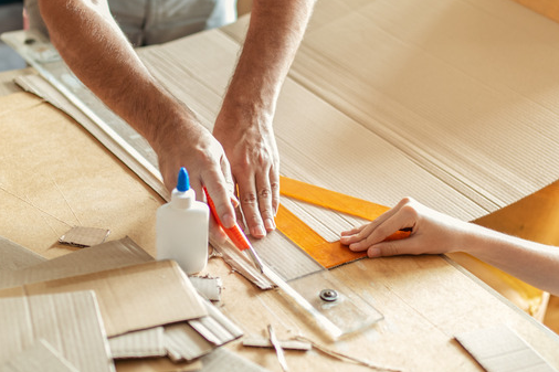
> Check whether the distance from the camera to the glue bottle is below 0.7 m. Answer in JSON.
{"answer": false}
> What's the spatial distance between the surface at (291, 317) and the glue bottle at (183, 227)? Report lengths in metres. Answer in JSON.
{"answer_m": 0.17}
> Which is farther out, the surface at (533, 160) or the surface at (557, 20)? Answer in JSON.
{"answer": "surface at (557, 20)"}
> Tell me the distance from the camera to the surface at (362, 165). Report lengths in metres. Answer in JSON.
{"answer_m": 1.43}
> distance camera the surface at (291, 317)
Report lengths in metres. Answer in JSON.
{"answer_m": 1.11}
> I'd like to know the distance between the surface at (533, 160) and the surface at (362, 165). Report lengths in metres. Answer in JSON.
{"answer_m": 0.26}
